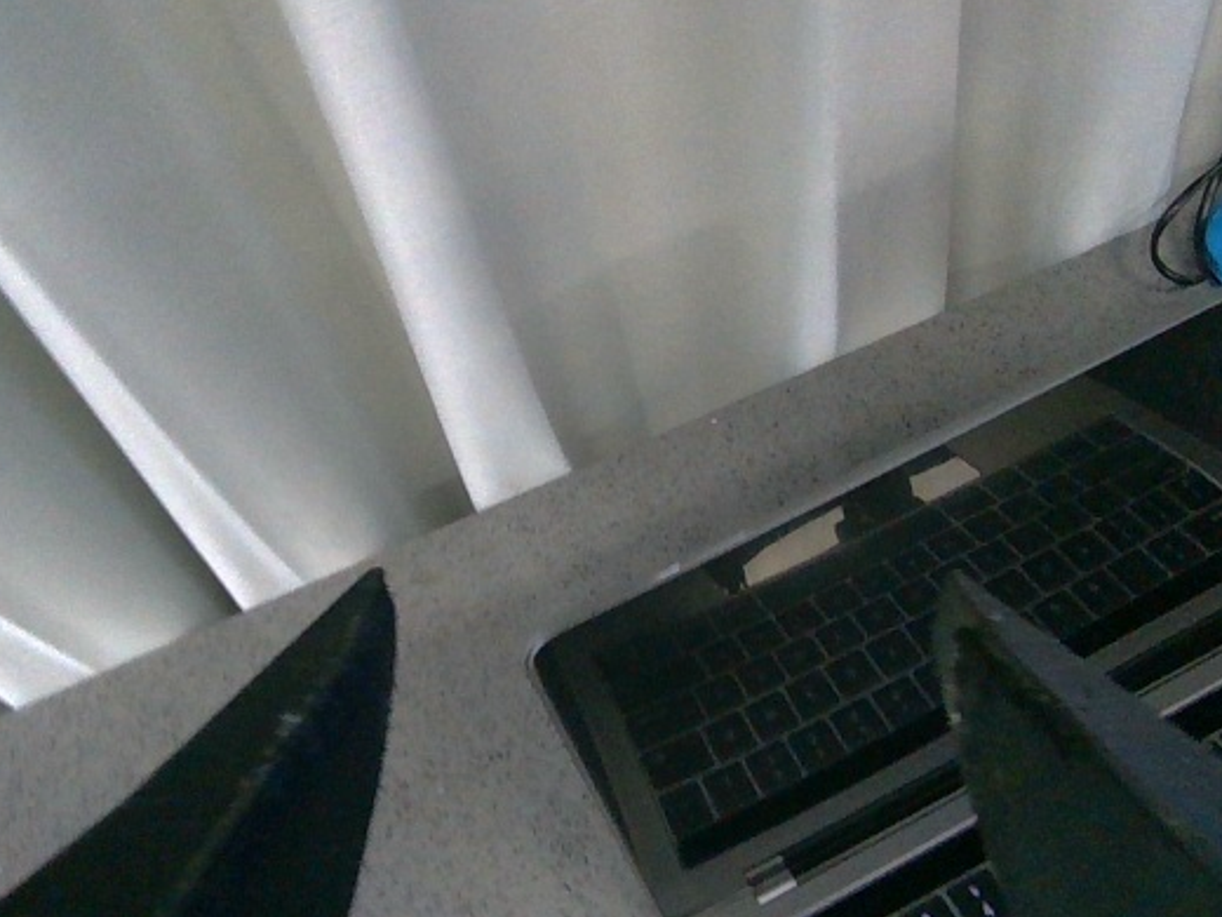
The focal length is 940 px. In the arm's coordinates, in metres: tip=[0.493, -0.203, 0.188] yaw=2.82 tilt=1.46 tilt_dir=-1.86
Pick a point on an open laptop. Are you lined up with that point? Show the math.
Open laptop: at (870, 701)
Where the gripper would land, going straight down: below the image
Offset right in the image ≈ 0.048 m
Offset up in the image ≈ 0.156 m
Image right, in the arm's axes = (cos(yaw), sin(yaw)) = (cos(2.82), sin(2.82)) = (-0.949, 0.316)
Image up, in the arm's axes = (-sin(yaw), cos(yaw)) = (-0.316, -0.949)
Move = offset right · image right + offset up · image up = 0.048 · (-0.949, 0.316) + 0.156 · (-0.316, -0.949) = (-0.095, -0.133) m
New position = tip + move = (0.493, -0.203) + (-0.095, -0.133) = (0.398, -0.336) m
Distance to move = √((-0.095)² + (-0.133)²) = 0.163 m
Lined up (within 0.02 m)? 0.163 ≥ 0.02, so no
